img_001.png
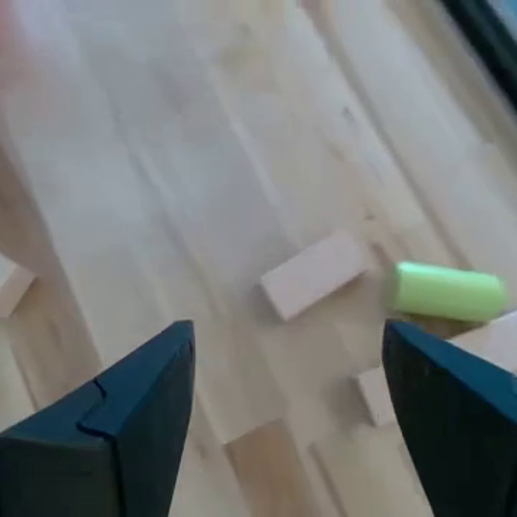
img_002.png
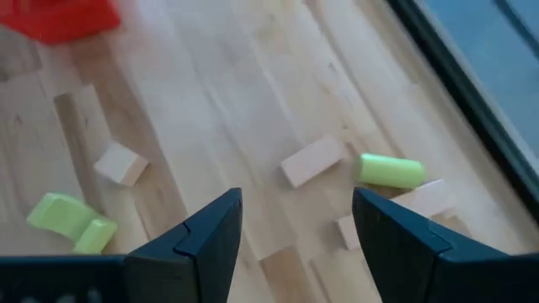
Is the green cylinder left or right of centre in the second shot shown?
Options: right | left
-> right
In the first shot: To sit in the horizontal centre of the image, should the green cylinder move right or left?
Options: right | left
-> left
